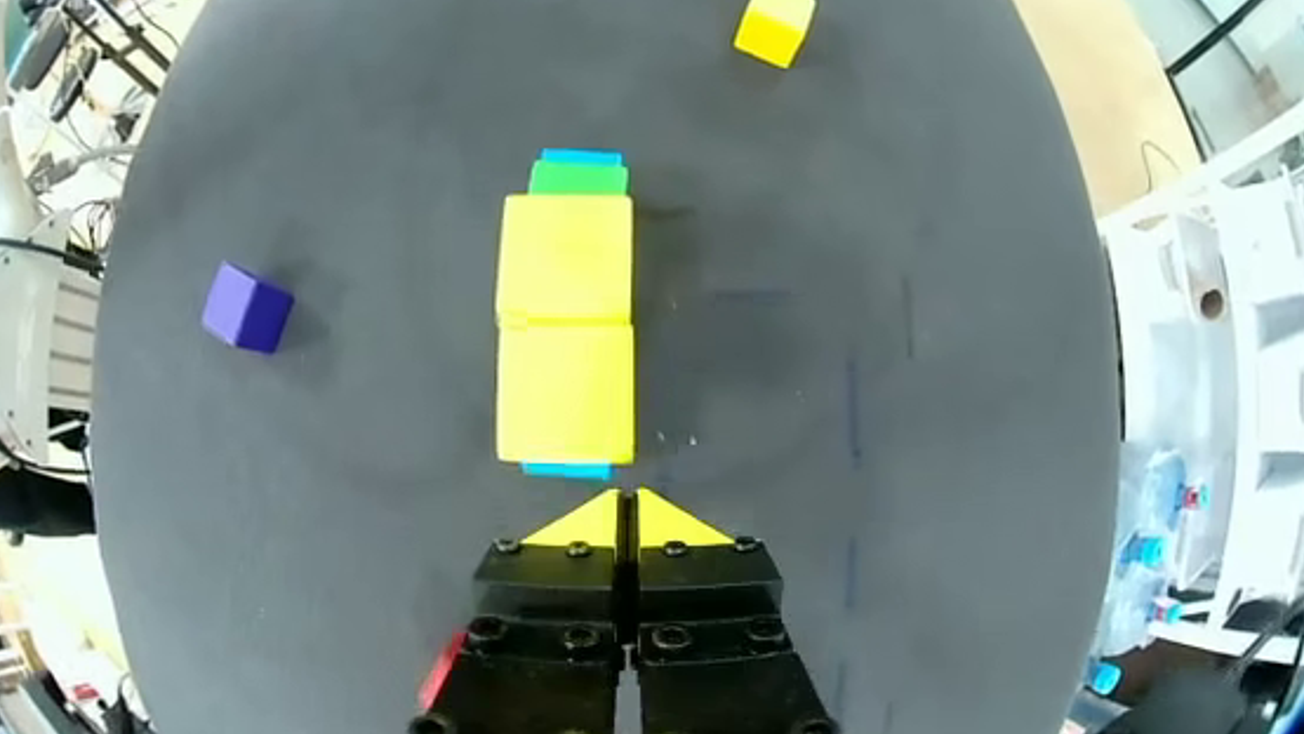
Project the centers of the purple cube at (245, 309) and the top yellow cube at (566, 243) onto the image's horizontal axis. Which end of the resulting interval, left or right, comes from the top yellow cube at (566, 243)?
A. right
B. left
A
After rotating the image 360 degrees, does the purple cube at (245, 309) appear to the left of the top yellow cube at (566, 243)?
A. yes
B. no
A
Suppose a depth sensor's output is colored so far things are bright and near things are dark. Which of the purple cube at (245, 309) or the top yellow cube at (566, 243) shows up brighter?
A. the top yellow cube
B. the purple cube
B
